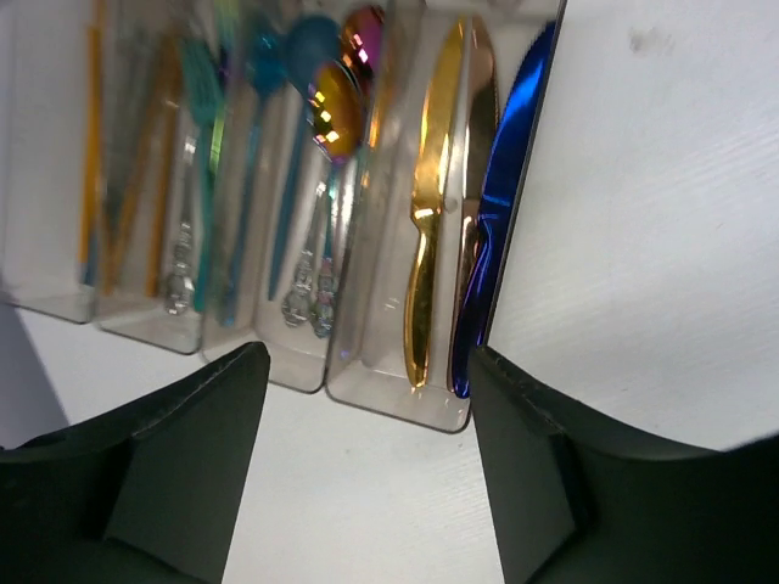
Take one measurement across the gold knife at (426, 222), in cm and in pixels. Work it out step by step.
Physical size ~ 21.6 cm
Endpoints: (409, 379), (447, 37)
Apparent size = sqrt((447 - 409)**2 + (379 - 37)**2) = 344 px
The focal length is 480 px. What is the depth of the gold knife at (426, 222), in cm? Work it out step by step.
Depth = focal length * physical size / apparent size = 480 * 21.6 / 344 = 30.1 cm
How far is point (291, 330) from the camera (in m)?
0.334
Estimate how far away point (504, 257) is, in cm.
29.0
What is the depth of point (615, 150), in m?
0.275
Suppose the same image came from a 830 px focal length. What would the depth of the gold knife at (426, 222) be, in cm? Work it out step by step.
Depth = focal length * physical size / apparent size = 830 * 21.6 / 344 = 52.1 cm
